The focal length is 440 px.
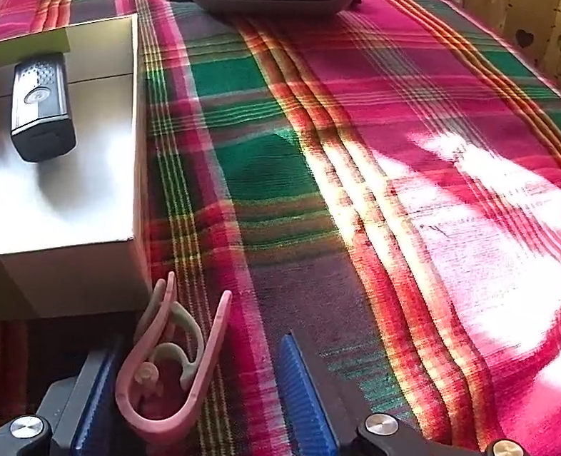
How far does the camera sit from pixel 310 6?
266mm

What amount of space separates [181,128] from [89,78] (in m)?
0.07

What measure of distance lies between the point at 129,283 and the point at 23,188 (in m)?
0.08

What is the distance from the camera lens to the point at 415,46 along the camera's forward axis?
0.887 feet

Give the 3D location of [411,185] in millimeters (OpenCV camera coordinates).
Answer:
(56, -18, 181)

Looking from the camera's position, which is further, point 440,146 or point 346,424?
point 440,146

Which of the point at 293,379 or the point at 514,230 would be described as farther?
the point at 514,230

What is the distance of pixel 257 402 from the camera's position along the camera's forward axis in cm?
11.9

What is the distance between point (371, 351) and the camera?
132 millimetres

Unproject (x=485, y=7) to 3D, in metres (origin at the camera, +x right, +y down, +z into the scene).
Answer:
(0.225, -0.225, 0.384)

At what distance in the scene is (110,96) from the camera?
201 millimetres

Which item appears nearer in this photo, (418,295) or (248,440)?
(248,440)

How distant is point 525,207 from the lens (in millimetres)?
180

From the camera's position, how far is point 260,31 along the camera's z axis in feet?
0.85

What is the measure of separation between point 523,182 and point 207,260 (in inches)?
6.09

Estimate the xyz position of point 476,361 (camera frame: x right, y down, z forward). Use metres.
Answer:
(0.066, 0.042, 0.129)

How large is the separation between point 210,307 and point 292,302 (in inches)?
1.04

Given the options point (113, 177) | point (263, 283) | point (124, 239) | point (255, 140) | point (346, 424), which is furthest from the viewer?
point (255, 140)

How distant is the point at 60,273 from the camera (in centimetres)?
10.7

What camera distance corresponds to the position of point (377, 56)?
0.25 m

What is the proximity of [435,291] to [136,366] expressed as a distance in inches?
4.03

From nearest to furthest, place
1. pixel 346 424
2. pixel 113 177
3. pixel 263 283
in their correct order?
pixel 346 424 → pixel 263 283 → pixel 113 177

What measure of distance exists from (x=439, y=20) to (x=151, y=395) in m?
0.34
